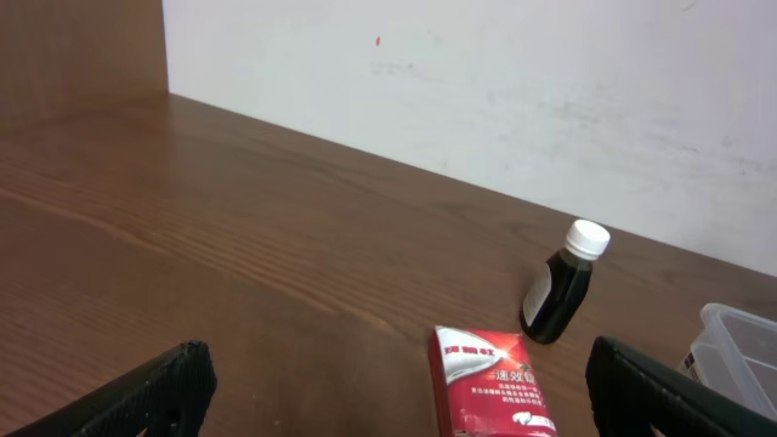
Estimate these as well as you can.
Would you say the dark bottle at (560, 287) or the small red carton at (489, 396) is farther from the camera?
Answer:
dark bottle
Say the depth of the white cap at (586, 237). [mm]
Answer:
308
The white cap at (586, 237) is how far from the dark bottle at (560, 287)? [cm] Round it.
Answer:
5
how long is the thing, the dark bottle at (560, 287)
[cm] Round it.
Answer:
12
